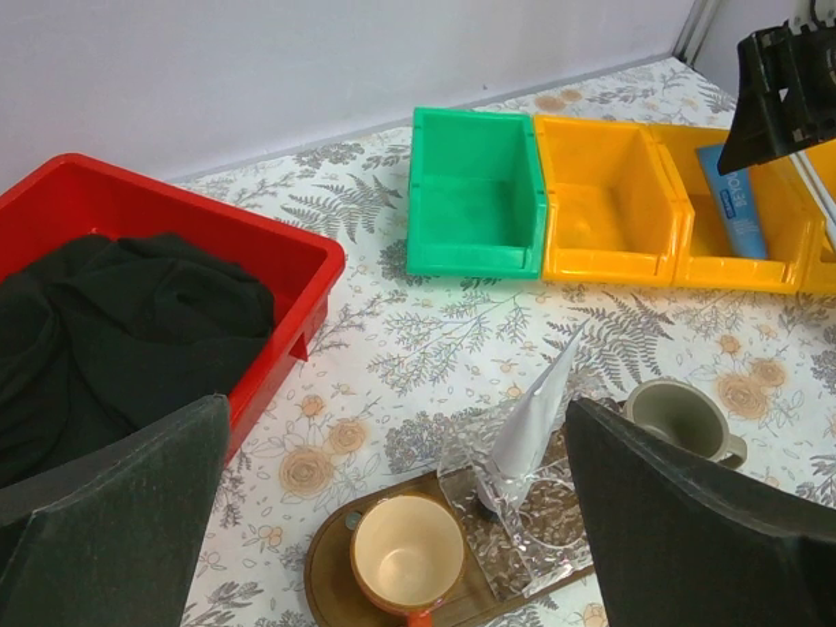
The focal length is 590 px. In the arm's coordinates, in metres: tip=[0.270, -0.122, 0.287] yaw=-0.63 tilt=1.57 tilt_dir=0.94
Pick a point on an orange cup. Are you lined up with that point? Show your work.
Orange cup: at (410, 549)
Going straight down, the gripper lands at: (386, 617)
Error right in the image ~ 0.012 m
Error up in the image ~ 0.036 m
Image right, in the arm's axes = (cos(yaw), sin(yaw)) = (cos(-0.63), sin(-0.63)) = (0.808, -0.589)
Image up, in the arm's axes = (-sin(yaw), cos(yaw)) = (0.589, 0.808)
Move = error right * image right + error up * image up = 0.012 * (0.808, -0.589) + 0.036 * (0.589, 0.808) = (0.031, 0.022) m
New position = tip + move = (0.270, -0.122) + (0.031, 0.022) = (0.301, -0.100) m
Distance to move = sqrt(0.031**2 + 0.022**2) = 0.038 m
Lined up (within 0.02 m)? 0.038 >= 0.02, so no
